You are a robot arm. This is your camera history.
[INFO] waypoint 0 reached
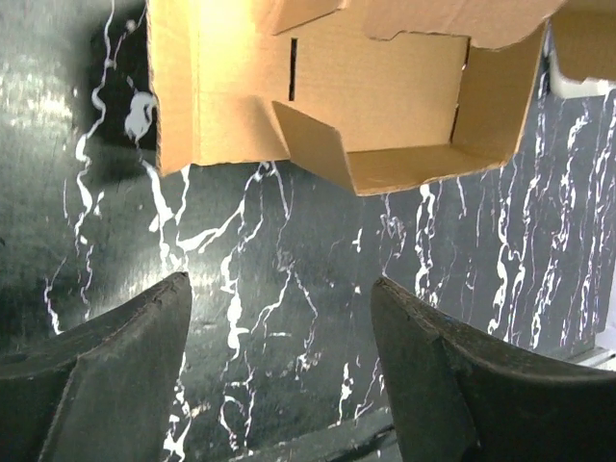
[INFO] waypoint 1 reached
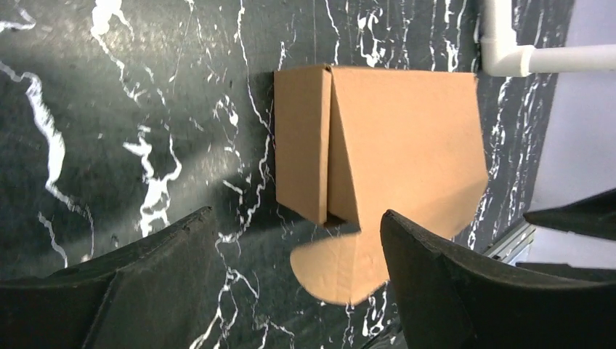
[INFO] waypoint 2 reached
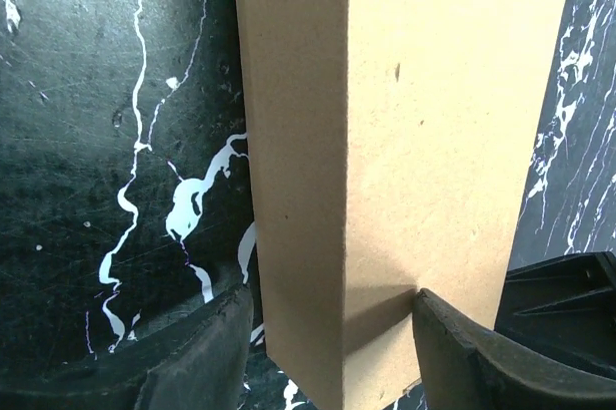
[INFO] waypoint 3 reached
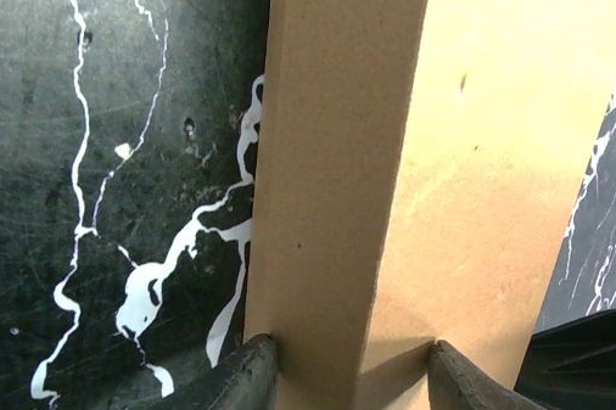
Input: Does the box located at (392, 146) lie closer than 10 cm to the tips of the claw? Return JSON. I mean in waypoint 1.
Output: {"answer": true}
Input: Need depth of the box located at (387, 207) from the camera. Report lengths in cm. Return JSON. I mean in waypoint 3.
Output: {"answer_cm": 10.6}
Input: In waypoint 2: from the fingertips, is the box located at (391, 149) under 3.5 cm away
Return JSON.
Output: {"answer": false}
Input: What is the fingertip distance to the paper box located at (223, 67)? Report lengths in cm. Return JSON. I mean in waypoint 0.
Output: {"answer_cm": 11.0}
